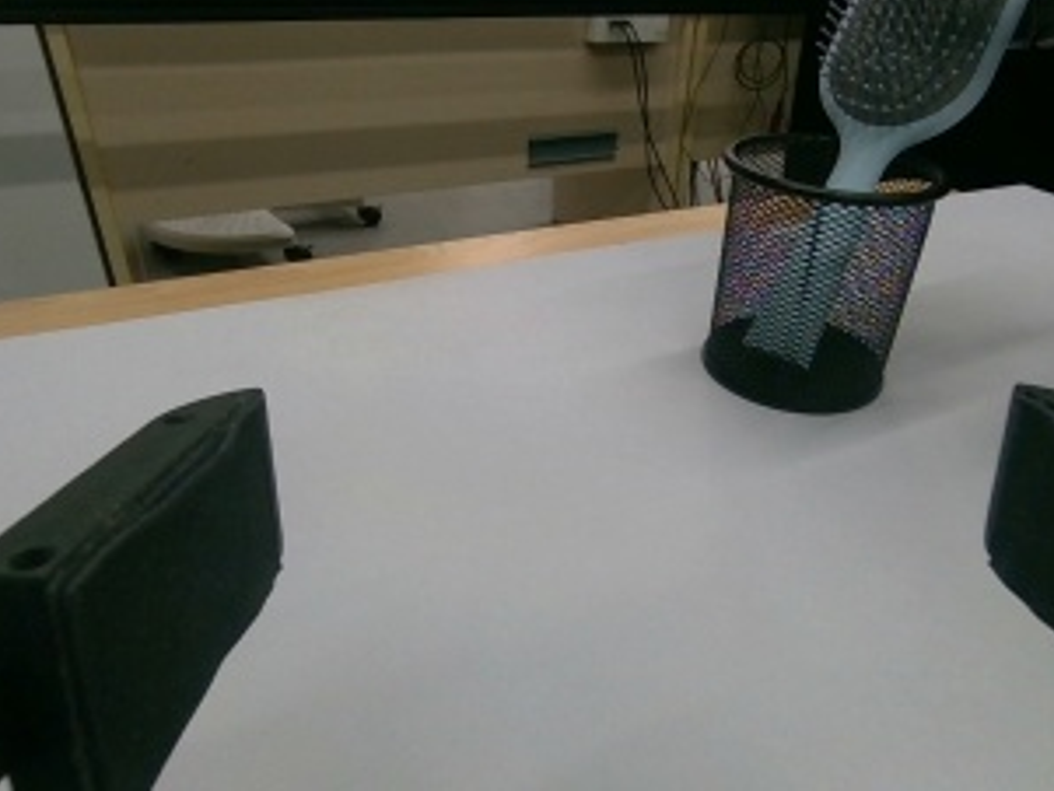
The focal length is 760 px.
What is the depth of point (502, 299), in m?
0.414
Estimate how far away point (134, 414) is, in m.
0.305
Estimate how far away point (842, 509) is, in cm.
27.2
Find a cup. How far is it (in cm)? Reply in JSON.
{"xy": [821, 253], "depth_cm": 29.0}
